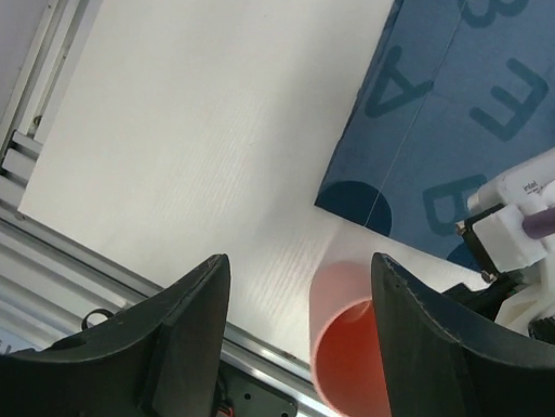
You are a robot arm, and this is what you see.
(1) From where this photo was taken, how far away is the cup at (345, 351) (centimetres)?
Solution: Estimated at 32.1 centimetres.
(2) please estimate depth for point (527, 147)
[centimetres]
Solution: Somewhere near 34.7 centimetres.
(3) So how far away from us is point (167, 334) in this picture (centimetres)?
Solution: The depth is 8.4 centimetres.
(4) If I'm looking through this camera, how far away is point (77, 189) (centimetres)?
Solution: Close to 40.4 centimetres.
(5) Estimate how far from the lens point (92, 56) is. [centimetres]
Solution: Maybe 38.4 centimetres.
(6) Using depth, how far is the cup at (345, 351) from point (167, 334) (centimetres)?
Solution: 26.3 centimetres
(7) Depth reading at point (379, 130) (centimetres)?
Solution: Estimated at 36.0 centimetres.
